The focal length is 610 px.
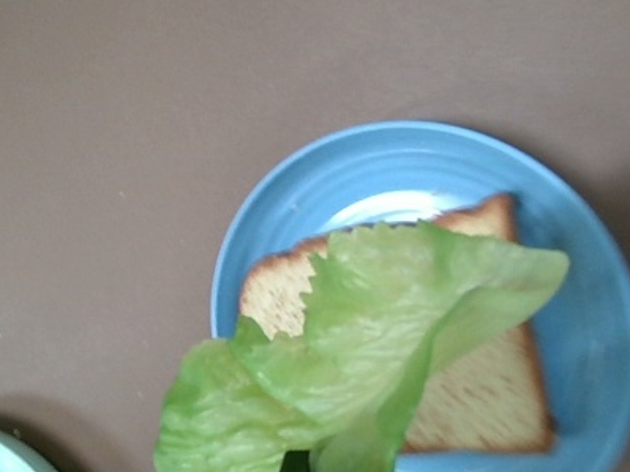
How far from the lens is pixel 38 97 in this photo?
1.236 ft

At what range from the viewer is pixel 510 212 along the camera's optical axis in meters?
0.253

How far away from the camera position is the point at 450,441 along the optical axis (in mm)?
270

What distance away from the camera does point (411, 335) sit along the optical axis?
0.151 meters

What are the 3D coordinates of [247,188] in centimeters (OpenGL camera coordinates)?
(-3.5, 2.5, -33.0)

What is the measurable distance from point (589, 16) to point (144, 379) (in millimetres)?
313

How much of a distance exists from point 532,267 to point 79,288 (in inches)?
12.14

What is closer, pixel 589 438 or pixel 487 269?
pixel 487 269

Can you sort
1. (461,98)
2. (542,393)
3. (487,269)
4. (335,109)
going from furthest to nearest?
1. (335,109)
2. (461,98)
3. (542,393)
4. (487,269)

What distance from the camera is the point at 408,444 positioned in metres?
0.278

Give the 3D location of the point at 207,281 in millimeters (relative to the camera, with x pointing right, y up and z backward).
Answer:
(-60, -26, -350)

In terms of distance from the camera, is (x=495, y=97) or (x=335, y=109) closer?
(x=495, y=97)

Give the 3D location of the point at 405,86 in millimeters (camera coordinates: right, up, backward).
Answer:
(42, 70, -287)

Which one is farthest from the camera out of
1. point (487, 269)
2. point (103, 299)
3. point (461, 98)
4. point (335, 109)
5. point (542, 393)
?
point (103, 299)

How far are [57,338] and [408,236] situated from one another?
1.034 ft

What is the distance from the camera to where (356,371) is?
0.501ft

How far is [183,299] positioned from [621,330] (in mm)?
233

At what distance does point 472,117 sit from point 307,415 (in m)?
0.175

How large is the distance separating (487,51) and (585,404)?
0.537 ft

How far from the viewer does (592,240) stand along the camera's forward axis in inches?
9.77

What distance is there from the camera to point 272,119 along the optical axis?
0.317 meters

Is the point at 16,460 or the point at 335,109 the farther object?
the point at 16,460

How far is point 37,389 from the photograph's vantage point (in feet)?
1.379
